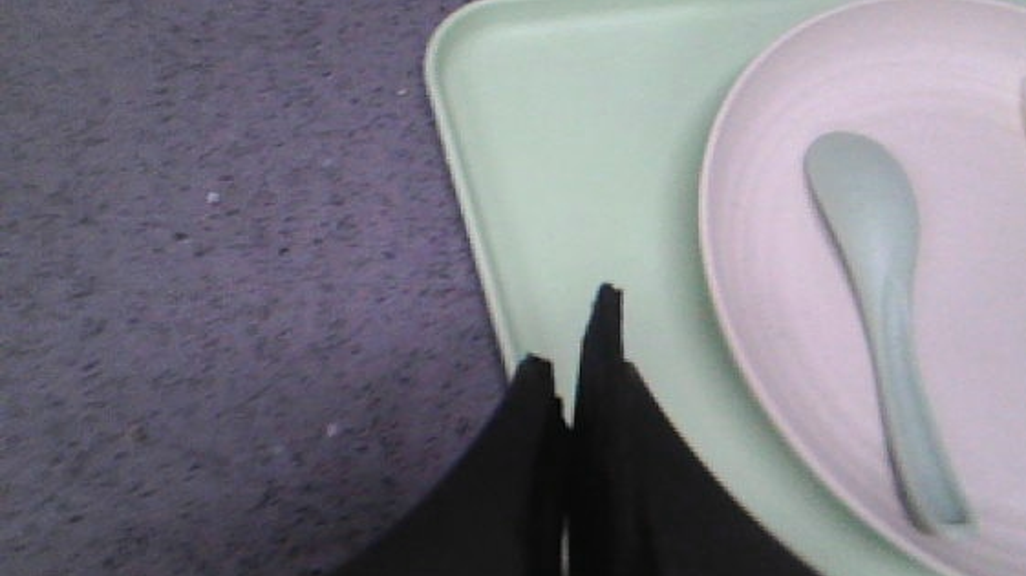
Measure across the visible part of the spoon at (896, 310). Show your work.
Actual span ≈ 13.5 cm
Edges: (845, 133), (960, 530)
Apparent span = √((960 - 845)² + (530 - 133)²) = 413 px
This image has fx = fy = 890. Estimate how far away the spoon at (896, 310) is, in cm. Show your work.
Distance = focal length · actual span / apparent span = 890 · 13.5 / 413 = 29.1 cm
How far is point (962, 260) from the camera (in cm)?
31.7
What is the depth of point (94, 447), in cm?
24.7
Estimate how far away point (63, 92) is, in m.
0.296
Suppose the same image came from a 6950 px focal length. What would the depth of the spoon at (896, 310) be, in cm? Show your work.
Distance = focal length · actual span / apparent span = 6950 · 13.5 / 413 = 227.2 cm
